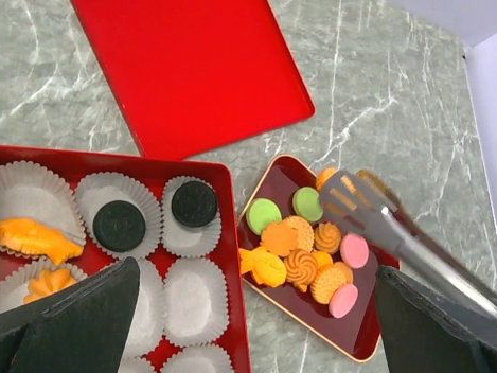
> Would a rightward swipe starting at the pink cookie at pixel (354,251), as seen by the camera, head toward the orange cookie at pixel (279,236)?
No.
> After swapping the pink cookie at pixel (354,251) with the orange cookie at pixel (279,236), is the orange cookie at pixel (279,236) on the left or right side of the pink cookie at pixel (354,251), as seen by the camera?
Right.
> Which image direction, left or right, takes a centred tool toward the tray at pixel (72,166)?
Left.
